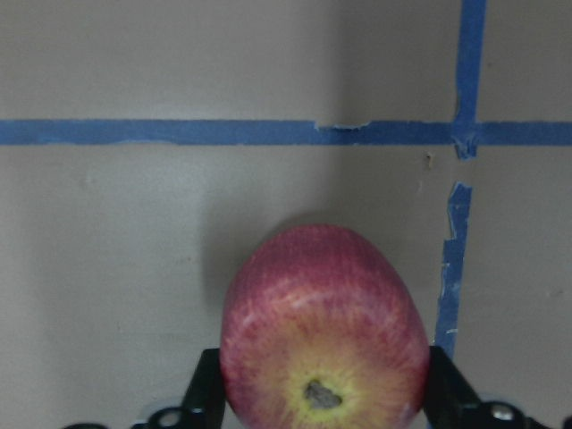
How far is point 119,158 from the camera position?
0.553 feet

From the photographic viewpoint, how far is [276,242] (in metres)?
0.156

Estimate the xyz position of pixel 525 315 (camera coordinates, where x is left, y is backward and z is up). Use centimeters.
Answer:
(-11.1, -19.4, -4.7)

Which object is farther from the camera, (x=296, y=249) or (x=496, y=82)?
(x=496, y=82)

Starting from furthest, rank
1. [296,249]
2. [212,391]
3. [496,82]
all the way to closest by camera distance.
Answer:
1. [496,82]
2. [296,249]
3. [212,391]

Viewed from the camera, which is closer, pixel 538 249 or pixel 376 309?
pixel 376 309

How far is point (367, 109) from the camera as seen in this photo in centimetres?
16.8

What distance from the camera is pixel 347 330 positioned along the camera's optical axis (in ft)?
0.415

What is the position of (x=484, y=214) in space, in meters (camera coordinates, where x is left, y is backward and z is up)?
(-0.086, -0.181, 0.001)

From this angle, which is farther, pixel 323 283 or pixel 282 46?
pixel 282 46

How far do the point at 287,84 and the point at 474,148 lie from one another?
0.270 feet

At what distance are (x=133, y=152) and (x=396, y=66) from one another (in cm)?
11.1

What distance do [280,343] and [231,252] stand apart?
6.1 centimetres

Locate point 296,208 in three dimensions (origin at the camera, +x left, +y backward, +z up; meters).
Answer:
(-0.003, -0.177, 0.003)

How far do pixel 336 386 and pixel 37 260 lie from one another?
0.447 feet

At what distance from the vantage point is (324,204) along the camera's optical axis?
0.580 ft

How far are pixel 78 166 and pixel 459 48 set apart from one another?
0.160 metres

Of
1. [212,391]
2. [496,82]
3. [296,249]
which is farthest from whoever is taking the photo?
[496,82]

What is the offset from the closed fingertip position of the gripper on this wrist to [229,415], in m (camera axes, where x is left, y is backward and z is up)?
(0.041, -0.039, -0.038)

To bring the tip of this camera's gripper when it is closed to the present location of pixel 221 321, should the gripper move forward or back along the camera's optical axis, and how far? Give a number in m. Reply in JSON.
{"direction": "forward", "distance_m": 0.028}

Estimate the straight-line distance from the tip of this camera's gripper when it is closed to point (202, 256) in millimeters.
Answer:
67

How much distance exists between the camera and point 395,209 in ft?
0.586

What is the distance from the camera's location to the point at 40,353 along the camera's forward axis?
18.8 cm

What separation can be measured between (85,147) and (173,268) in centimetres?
6.1

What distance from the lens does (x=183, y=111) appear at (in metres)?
0.165

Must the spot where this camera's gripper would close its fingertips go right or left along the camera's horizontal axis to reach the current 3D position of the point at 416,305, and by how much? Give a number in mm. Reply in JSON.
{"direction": "right", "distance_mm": 47}

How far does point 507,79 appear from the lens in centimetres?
16.7
